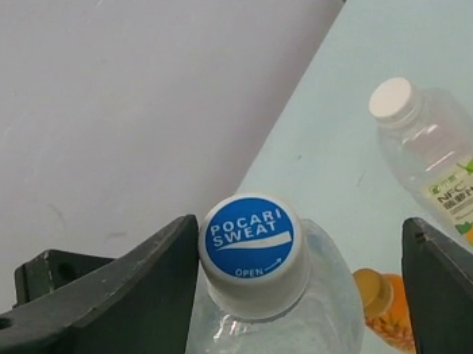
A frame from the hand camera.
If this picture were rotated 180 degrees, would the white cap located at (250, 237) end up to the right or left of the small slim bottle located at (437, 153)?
right
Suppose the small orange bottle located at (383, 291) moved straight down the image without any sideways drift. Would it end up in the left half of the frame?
no
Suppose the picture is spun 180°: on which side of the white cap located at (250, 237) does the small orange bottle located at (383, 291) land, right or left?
left
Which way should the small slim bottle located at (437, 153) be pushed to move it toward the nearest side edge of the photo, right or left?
right
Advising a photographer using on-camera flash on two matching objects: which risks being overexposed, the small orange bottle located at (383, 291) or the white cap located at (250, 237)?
the white cap
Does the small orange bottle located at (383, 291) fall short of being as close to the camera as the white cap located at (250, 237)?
yes
